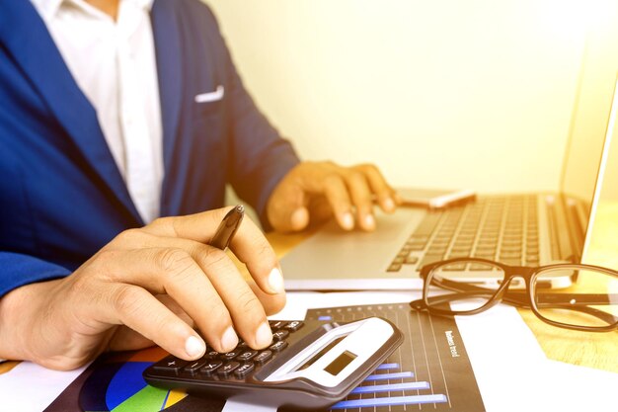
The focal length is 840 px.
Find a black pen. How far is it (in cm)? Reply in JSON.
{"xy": [228, 227], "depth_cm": 46.7}
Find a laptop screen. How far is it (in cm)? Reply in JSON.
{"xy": [586, 144], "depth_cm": 72.4}
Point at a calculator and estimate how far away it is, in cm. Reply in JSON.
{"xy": [287, 365], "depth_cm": 44.9}
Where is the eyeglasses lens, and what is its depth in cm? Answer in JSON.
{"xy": [464, 286], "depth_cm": 54.9}
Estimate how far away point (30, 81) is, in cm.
69.6
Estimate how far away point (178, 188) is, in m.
0.817
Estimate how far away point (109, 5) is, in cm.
84.0
